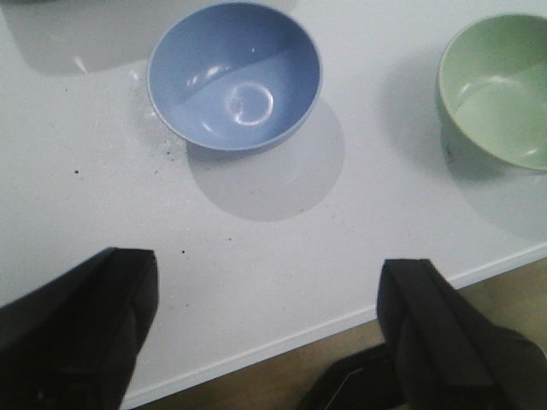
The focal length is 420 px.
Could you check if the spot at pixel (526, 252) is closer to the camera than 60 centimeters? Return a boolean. true
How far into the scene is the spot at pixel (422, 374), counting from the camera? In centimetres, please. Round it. around 8 centimeters
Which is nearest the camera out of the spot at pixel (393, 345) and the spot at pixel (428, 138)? the spot at pixel (393, 345)
